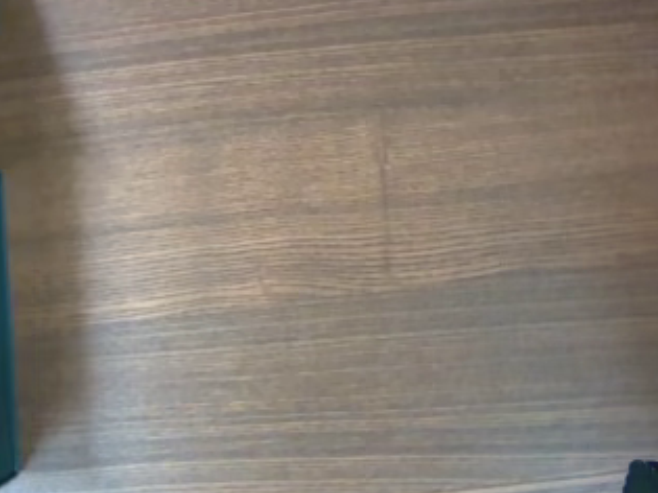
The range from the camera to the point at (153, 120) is 39.9 cm.
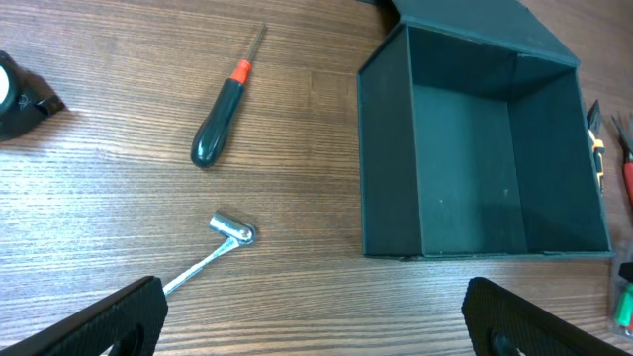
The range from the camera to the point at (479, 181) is 33.9 cm.
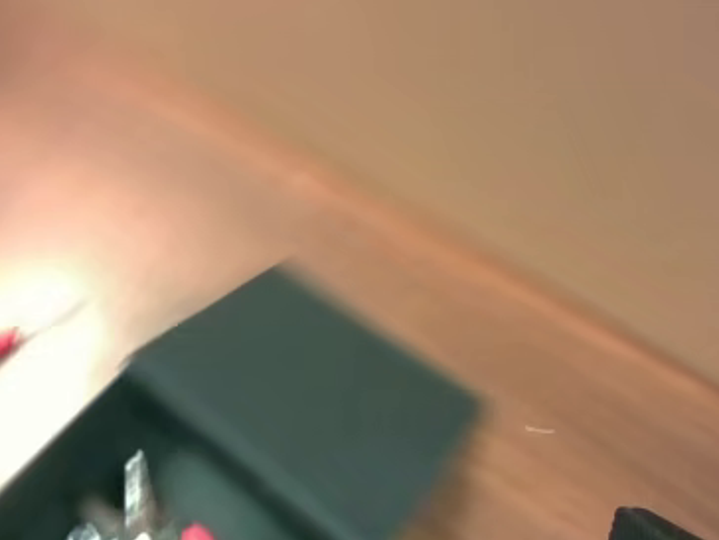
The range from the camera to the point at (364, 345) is 50.2 cm.
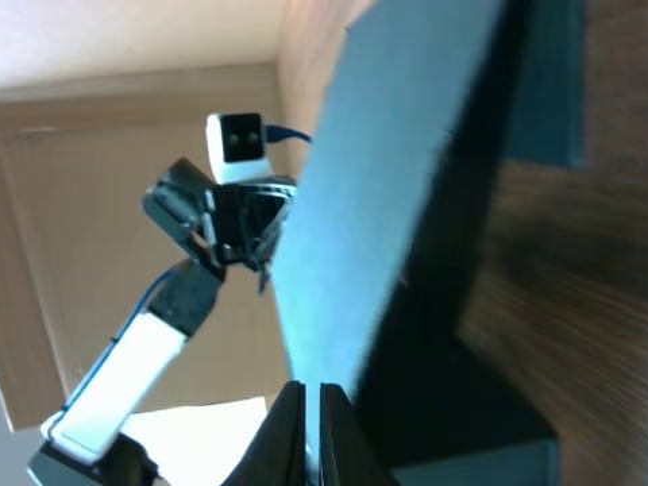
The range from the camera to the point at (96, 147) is 89.0 cm.
